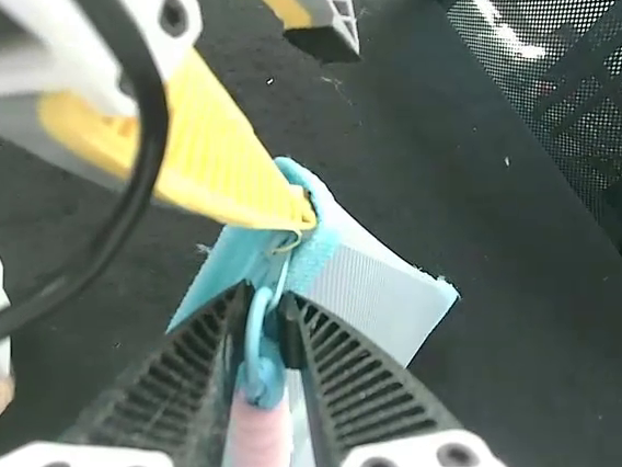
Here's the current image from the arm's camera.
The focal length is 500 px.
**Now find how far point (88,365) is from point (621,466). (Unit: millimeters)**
~354 mm

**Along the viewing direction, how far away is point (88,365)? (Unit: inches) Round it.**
~11 in

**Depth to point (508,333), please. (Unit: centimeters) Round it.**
~36 cm

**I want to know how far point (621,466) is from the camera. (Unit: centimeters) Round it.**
~35 cm

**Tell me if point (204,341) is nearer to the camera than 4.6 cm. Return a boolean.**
False

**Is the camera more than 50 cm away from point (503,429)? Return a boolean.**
False

